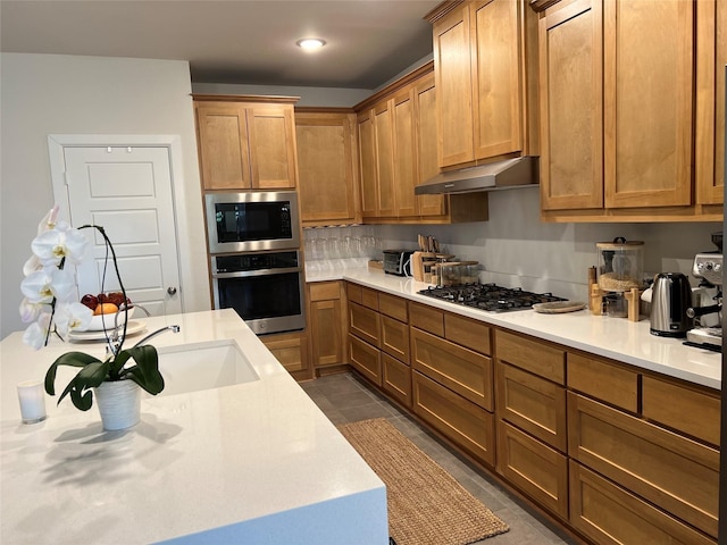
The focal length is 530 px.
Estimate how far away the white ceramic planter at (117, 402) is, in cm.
122.8
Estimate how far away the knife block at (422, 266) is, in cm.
407.4
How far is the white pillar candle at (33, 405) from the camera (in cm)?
132.3
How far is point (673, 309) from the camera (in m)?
1.93
